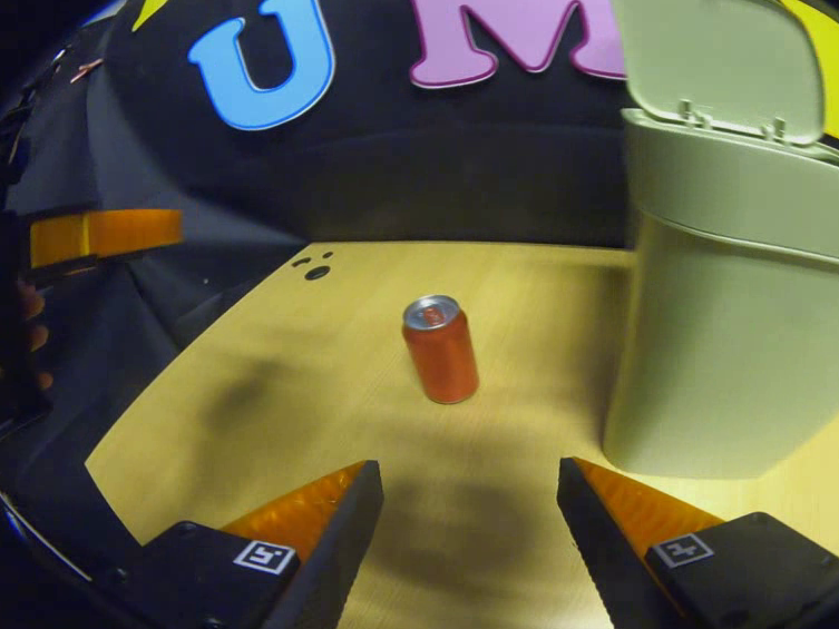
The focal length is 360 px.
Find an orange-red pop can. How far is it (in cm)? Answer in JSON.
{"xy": [436, 322], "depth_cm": 30.6}
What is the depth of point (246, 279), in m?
0.792
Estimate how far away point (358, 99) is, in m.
0.409
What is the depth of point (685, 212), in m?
0.112
